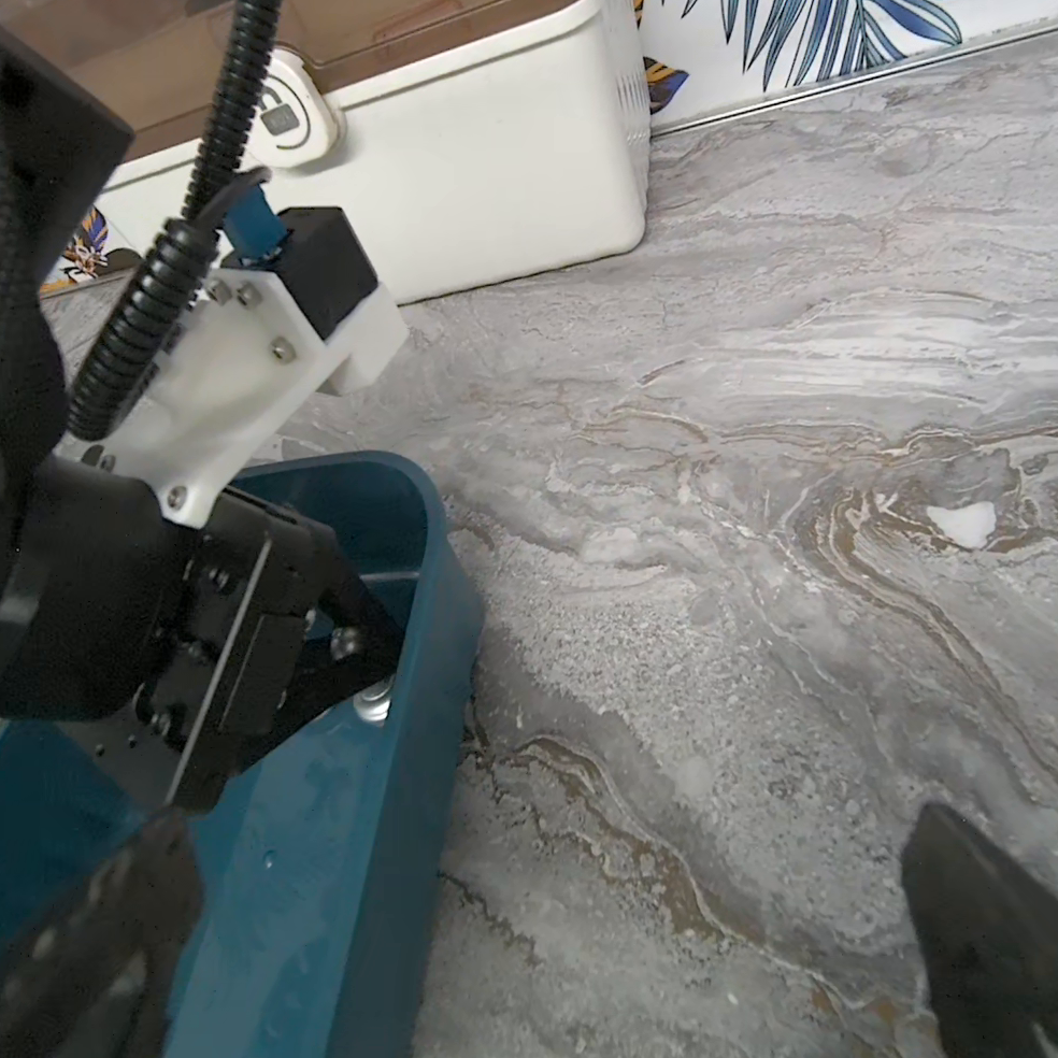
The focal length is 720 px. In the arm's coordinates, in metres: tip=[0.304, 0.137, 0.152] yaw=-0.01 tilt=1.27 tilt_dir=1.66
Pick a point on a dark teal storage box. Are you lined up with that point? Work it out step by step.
Dark teal storage box: at (322, 835)
Where the gripper would land if lowered straight down: (734, 1034)
Gap right in the image ~ -0.139 m
Gap up in the image ~ 0.058 m
Image right, in the arm's axes = (cos(yaw), sin(yaw)) = (cos(-0.01), sin(-0.01)) = (1.000, -0.010)
Image up, in the arm's axes = (-sin(yaw), cos(yaw)) = (0.010, 1.000)
Move = gap right * image right + gap up * image up = -0.139 * (1.000, -0.010) + 0.058 * (0.010, 1.000) = (-0.138, 0.059) m
New position = tip + move = (0.304, 0.137) + (-0.138, 0.059) = (0.166, 0.196) m
Length of the move = sqrt((-0.138)**2 + 0.059**2) = 0.150 m
Lined up (within 0.02 m)? 0.150 >= 0.02, so no
